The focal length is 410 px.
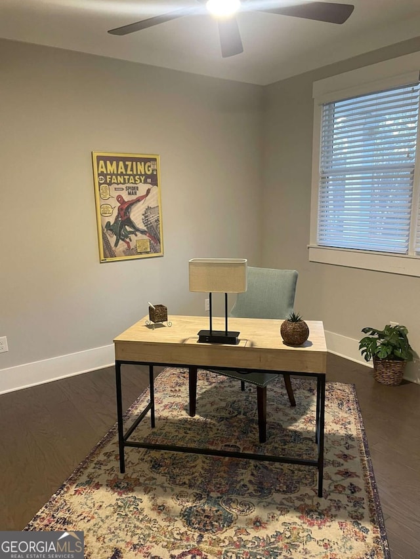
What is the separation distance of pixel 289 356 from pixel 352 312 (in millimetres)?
1983

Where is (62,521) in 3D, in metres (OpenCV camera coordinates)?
(-0.67, 1.09, 1.83)

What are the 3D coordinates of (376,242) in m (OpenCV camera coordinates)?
(1.40, -0.31, 3.42)

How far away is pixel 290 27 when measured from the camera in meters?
2.99

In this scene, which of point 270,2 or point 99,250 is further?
point 99,250

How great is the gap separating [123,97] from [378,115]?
6.93ft

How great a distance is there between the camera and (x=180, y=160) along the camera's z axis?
12.6 feet

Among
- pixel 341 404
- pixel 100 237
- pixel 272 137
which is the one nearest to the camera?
pixel 341 404

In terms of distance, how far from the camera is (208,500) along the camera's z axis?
1.96m

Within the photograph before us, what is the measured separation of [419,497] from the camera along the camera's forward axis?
1.98 metres

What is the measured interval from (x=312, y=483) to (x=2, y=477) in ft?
5.36

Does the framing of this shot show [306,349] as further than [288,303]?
No

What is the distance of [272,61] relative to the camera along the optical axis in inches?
147

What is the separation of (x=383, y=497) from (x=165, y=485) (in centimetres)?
108

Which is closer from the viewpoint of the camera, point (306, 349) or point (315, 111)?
point (306, 349)

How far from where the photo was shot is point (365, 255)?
3475mm

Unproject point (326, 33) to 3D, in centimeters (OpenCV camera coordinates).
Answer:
(90, -190, 313)

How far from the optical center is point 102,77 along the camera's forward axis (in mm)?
3318

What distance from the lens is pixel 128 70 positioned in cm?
343

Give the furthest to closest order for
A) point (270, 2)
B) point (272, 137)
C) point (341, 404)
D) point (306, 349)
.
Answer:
point (272, 137), point (341, 404), point (270, 2), point (306, 349)

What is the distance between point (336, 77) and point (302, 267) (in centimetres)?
175

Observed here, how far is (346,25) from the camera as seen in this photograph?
9.79 ft

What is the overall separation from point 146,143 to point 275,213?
60.9 inches
